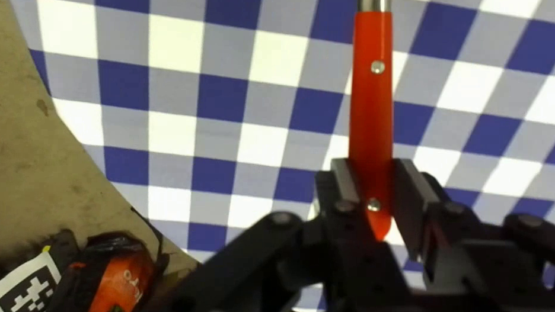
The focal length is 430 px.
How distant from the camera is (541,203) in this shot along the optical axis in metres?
0.43

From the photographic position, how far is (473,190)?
426 mm

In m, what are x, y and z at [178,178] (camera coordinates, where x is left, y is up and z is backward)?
(0.097, -0.022, -0.428)

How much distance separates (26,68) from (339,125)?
3.581ft

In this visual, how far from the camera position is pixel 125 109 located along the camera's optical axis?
1.258 ft

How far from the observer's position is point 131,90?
37.2 cm

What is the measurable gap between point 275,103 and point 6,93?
1.14m

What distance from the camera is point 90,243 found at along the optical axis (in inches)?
63.45

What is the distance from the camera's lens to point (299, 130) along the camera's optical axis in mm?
390

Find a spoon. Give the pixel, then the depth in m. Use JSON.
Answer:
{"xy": [371, 86], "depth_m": 0.158}

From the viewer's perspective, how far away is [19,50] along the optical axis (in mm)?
1143

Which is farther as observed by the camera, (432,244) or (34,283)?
(34,283)

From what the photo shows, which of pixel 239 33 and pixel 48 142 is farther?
pixel 48 142

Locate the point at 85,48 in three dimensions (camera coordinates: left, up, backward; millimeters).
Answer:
(154, 86, -351)

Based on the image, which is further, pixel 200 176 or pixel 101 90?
pixel 200 176

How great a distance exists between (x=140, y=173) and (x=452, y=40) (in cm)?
30.4

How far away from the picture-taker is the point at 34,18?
335 millimetres

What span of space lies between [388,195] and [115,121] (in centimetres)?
29.8
